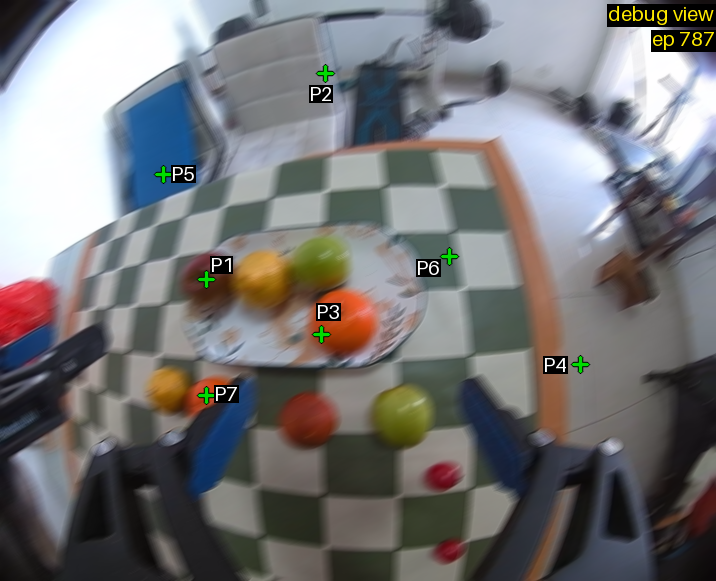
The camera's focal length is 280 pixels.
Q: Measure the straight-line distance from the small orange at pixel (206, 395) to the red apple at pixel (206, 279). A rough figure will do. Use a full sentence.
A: The 3D distance between the small orange at pixel (206, 395) and the red apple at pixel (206, 279) comes to 12 cm.
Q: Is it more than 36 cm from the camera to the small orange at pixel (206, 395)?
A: No
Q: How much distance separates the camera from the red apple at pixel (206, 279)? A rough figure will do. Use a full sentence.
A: The distance from the camera to the red apple at pixel (206, 279) is 26 cm.
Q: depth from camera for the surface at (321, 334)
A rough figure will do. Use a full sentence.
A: The image puts the surface at (321, 334) at a depth of 25 cm.
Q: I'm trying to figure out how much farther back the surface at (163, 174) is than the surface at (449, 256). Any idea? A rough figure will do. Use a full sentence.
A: The surface at (163, 174) sits deeper in the scene than the surface at (449, 256), by 41 cm.
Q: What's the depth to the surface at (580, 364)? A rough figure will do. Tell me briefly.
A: The surface at (580, 364) sits 88 cm from the camera.
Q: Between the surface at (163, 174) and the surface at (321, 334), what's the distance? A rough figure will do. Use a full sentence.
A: Between the surface at (163, 174) and the surface at (321, 334), the distance is 93 cm.
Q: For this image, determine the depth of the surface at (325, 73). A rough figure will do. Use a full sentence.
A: The surface at (325, 73) has a depth from the camera of 67 cm.
